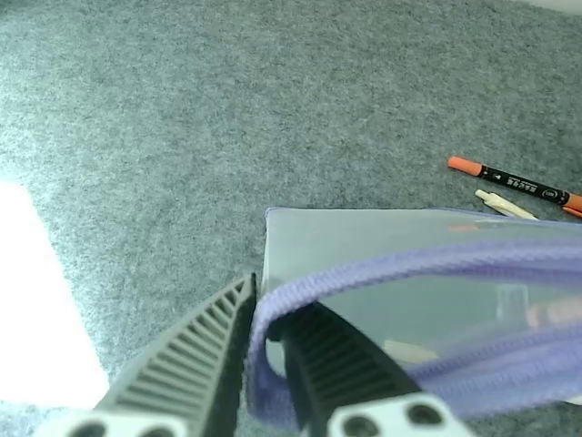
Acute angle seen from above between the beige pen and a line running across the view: 33 deg
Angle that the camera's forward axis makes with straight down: 23 deg
